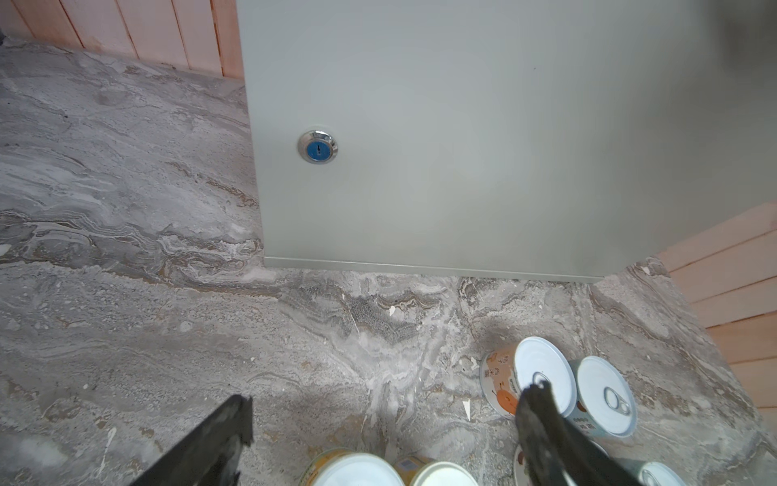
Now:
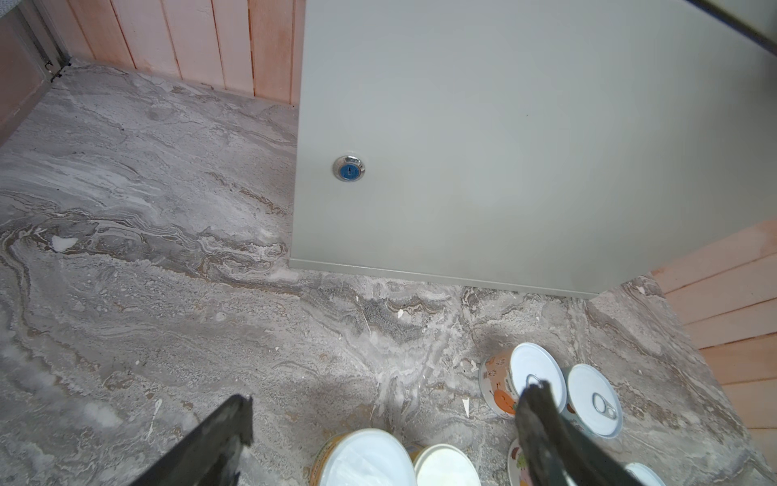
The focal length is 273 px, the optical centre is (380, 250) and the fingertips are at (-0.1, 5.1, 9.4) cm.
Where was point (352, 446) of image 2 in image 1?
[336, 476]
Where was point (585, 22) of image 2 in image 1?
out of view
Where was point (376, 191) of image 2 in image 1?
[351, 173]
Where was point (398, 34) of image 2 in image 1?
out of view
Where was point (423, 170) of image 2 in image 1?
[407, 146]
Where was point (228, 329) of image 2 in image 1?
[194, 340]
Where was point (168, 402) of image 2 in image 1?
[124, 430]
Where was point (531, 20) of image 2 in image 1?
out of view
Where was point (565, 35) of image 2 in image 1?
out of view
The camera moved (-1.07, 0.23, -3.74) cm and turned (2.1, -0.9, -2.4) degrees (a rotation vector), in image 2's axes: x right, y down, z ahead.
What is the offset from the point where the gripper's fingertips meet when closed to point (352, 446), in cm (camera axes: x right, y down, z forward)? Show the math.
In image 1: (336, 476)
Lens distortion: small
With the camera's turn undone = (336, 476) rotated by (-2.1, 0.9, 2.4) degrees = (329, 491)
Shift in y = 491 - 446 = 45 px
Pixels from centre = 491 - 250 = 241 px
Depth = (focal length * move down - pixels from centre * move ahead) / shift = (273 * 0.23 - 241 * (-3.74)) / 45 = (62.79 - (-901.34)) / 45 = 964.13 / 45 = 21.4 cm
Right of the camera ~ -2.2 cm
Down from the camera ~ 14.3 cm
Offset = (right, down, depth) - fingertips = (-2.2, 14.3, 21.4) - (-0.1, 5.1, 9.4) = (-2.1, 9.2, 12.0) cm
Between the fingers? no
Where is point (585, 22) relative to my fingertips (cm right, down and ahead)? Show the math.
In image 1: out of view, so can't triangulate
Estimated depth ~ 15.3 cm
Right of the camera ~ 11.5 cm
Down from the camera ~ -12.0 cm
Offset = (right, down, depth) - fingertips = (11.5, -12.0, 15.3) - (-0.1, 5.1, 9.4) = (11.6, -17.1, 5.9) cm
Between the fingers? no
